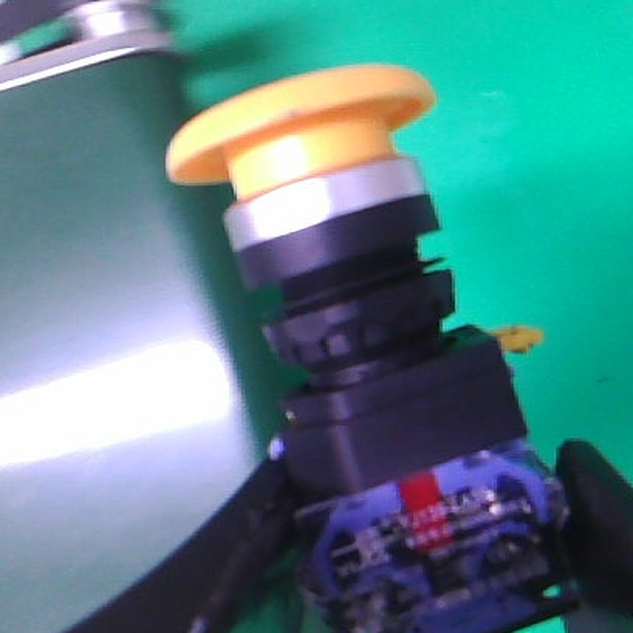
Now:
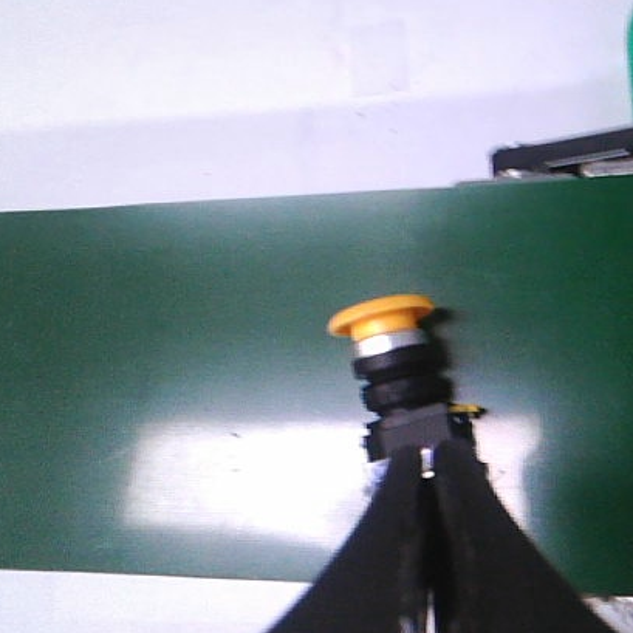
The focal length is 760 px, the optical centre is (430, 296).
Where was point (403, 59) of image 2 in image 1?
out of view
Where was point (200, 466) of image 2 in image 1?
out of view
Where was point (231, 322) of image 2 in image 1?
out of view
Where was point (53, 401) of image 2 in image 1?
out of view
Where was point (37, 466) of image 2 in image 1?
out of view
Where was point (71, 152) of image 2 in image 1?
out of view
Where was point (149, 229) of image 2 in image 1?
out of view
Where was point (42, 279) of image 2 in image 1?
out of view
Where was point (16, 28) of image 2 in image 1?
out of view
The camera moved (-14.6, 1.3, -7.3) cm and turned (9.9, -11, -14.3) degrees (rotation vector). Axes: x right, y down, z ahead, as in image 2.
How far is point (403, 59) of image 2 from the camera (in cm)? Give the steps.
Same point in image 1: out of view, so can't triangulate
Depth by eye ~ 39.4 cm
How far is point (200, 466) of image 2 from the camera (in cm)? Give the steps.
Same point in image 1: out of view, so can't triangulate
Depth by eye ~ 28.8 cm
